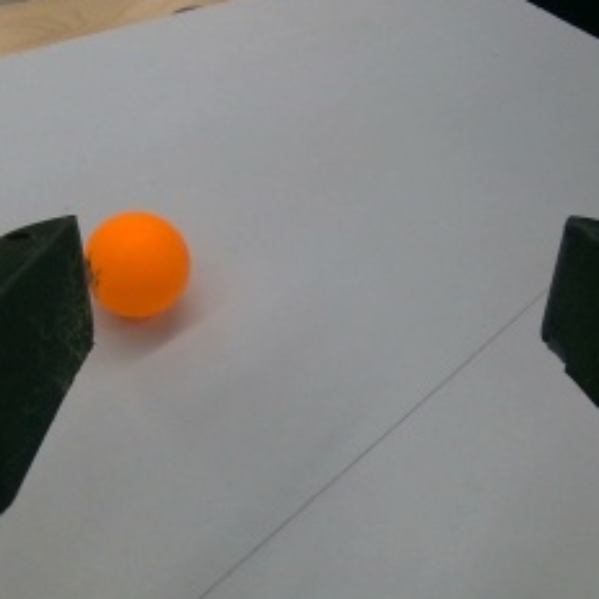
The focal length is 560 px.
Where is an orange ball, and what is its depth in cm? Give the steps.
Location: (136, 250)
Endpoints: (138, 213), (138, 317)
Size in pixels = 317 - 213 = 104 px
Real size ≈ 3.8 cm
Depth = focal length × real size / size in pixels = 560 × 3.8 / 104 = 20.5 cm
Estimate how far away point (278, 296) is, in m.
0.24
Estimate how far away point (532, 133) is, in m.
0.35
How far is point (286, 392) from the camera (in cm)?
21.0
